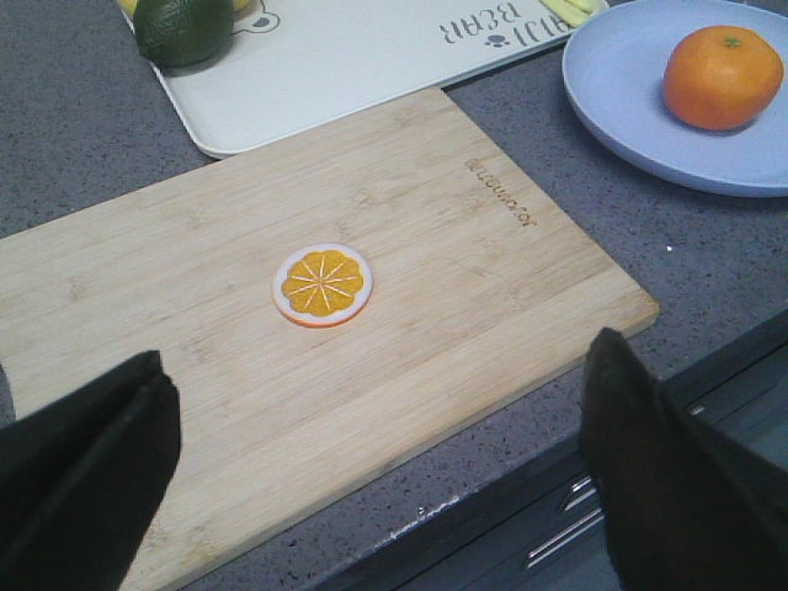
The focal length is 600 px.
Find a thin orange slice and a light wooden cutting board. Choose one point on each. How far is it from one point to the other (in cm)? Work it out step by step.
Thin orange slice: at (324, 280), depth ≈ 34.9 cm
Light wooden cutting board: at (494, 294), depth ≈ 34.4 cm
Gap across the image ≈ 9.8 cm
Depth gap = 34.9 − 34.4 = 0.5 cm
Distance = √(gap across the image² + depth gap²) = √(9.8² + 0.5²) = 9.8 cm
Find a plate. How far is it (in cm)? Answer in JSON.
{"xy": [617, 54], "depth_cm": 48.9}
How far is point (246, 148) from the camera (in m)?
0.425
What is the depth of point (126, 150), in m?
0.447
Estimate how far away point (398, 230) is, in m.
0.376
